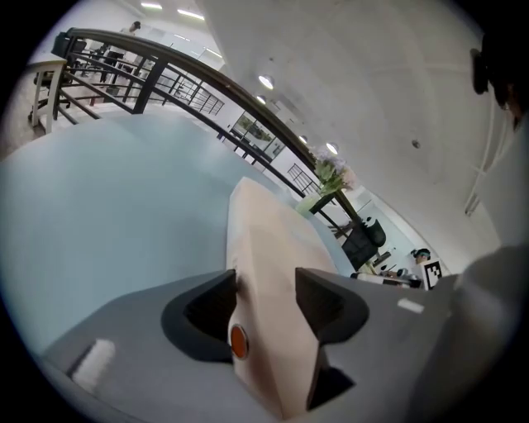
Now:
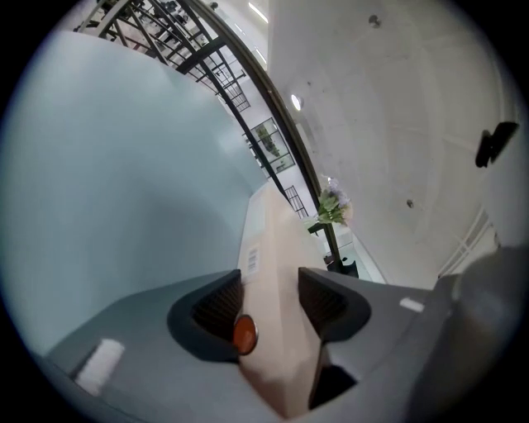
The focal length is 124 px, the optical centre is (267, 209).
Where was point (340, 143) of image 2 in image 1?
[326, 105]
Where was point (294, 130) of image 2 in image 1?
[269, 114]
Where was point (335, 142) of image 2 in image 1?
[320, 106]
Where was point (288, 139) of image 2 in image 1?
[265, 124]
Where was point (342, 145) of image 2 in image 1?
[328, 107]
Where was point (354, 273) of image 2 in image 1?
[379, 233]
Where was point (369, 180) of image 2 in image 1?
[368, 132]
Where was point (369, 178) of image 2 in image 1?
[367, 131]
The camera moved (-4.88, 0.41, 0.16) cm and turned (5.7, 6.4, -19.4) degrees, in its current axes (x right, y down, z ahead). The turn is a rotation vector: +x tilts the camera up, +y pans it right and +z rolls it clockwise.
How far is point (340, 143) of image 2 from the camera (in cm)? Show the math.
Same point in image 1: (326, 105)
Lens distortion: too large to triangulate
Depth by eye ≈ 372.3 cm
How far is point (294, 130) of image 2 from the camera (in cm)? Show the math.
Same point in image 1: (269, 114)
Lens distortion: too large to triangulate
Depth by eye ≈ 57.9 cm
